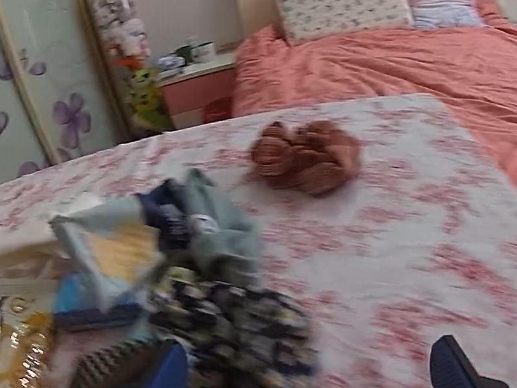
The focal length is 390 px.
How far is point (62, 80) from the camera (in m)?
1.54
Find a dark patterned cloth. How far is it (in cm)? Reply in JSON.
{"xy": [243, 347], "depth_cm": 14.9}
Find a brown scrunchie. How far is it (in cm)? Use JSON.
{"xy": [307, 156], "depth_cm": 29.3}
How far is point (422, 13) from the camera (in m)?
1.77
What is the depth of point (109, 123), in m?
2.05
